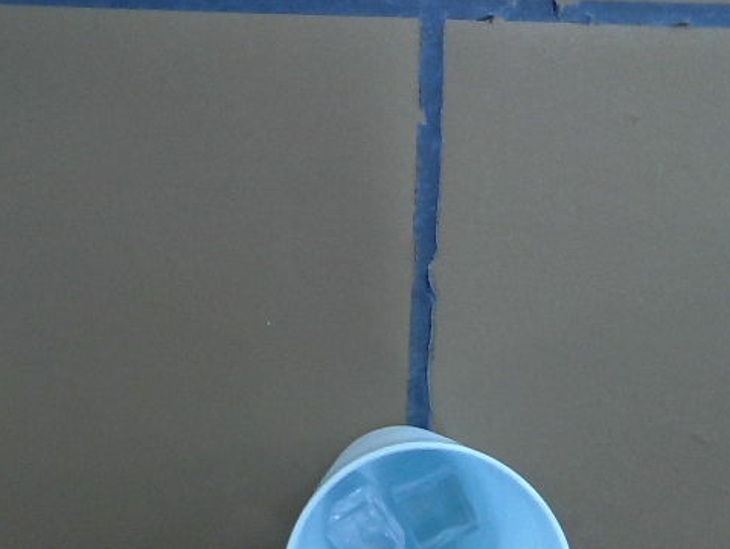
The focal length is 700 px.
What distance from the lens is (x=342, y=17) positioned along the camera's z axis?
10.78 inches

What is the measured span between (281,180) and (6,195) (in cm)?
10.7

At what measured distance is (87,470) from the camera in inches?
10.43

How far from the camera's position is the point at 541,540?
0.676ft

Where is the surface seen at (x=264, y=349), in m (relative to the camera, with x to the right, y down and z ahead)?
(-0.039, 0.029, 0.269)

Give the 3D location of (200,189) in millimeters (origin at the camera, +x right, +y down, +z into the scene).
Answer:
(-64, -33, 270)

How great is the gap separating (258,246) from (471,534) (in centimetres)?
13.1

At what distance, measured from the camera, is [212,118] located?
0.271 m

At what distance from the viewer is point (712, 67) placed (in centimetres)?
28.0

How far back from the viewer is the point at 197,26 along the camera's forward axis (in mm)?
271

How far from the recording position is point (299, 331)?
0.886ft

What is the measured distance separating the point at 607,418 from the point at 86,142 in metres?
0.226

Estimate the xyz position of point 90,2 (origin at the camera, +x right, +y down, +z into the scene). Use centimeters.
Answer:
(-10.8, -10.8, 27.0)

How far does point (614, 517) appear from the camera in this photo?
0.895 feet

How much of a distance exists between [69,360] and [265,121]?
0.392ft

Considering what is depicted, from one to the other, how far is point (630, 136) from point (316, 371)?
15.2 centimetres

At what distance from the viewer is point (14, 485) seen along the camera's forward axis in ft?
0.865

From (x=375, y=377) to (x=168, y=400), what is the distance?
0.080 meters
